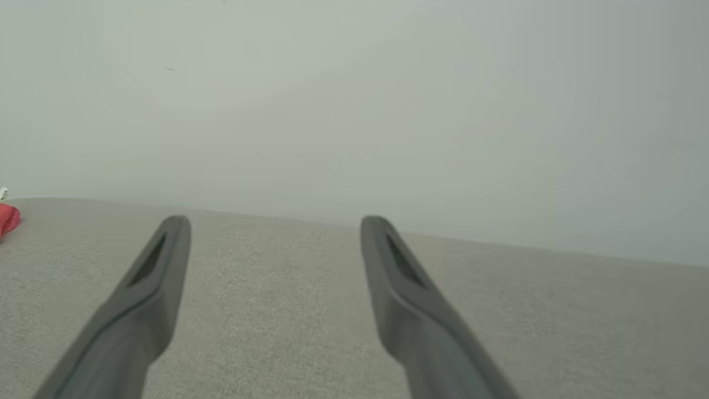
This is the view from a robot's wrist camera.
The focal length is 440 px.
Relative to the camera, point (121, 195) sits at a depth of 76.1 cm.
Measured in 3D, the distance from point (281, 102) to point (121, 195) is 39.0 cm.
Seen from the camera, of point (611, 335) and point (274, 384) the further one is point (611, 335).
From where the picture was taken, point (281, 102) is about 61.9 cm away.
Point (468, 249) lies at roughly 44.6 cm from the camera.
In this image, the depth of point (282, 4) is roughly 56.6 cm.
